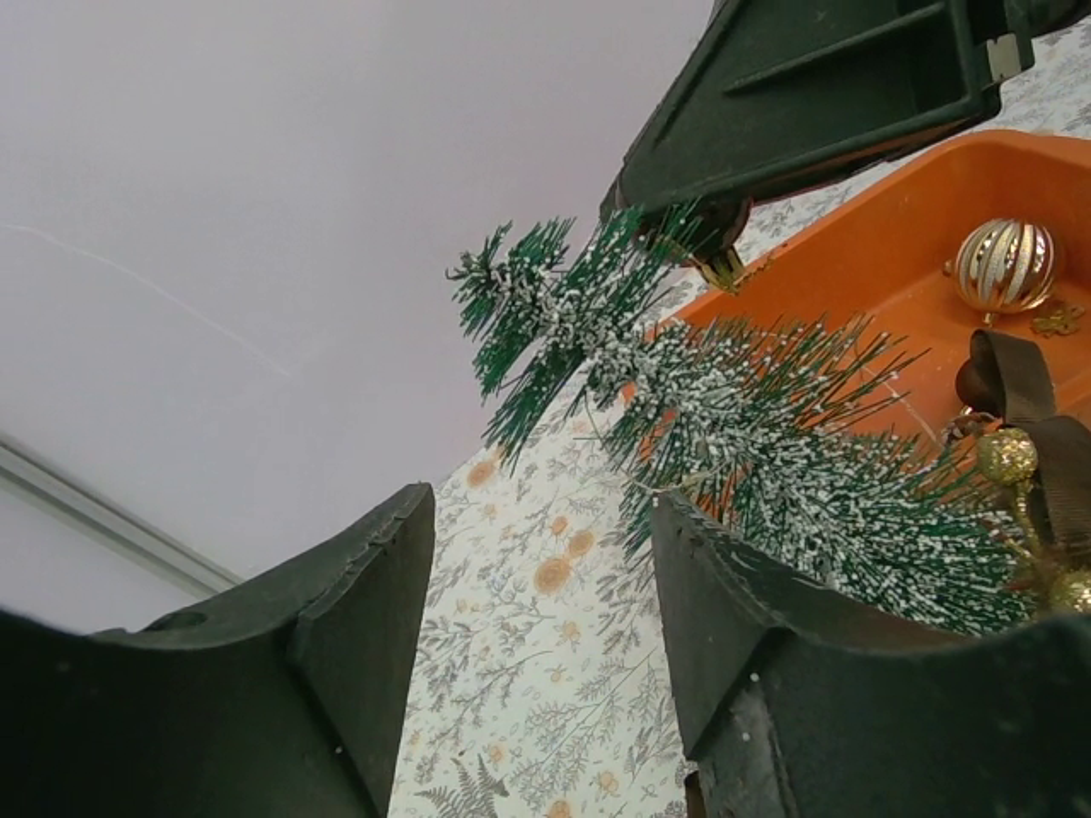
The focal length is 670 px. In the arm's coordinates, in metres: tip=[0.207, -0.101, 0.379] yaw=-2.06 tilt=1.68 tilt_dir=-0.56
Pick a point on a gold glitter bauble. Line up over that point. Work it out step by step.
Gold glitter bauble: pixel (1006, 452)
Where the gripper would land: below the picture
Offset right in the picture ≈ 0.095 m
Offset up in the picture ≈ 0.010 m
Picture right, in the arm's axes = (cos(yaw), sin(yaw)) = (cos(-2.06), sin(-2.06)) = (-0.470, -0.883)
Picture up, in the arm's axes = (-sin(yaw), cos(yaw)) = (0.883, -0.470)
Move = offset right * picture right + offset up * picture up = 0.095 * (-0.470, -0.883) + 0.010 * (0.883, -0.470) = (-0.036, -0.089) m
Target = tip + move = (0.207, -0.101) + (-0.036, -0.089) = (0.171, -0.190) m
Length of the move = sqrt((-0.036)^2 + (-0.089)^2) = 0.096 m
Already lined up (within 0.02 m)? 0.096 >= 0.02, so no
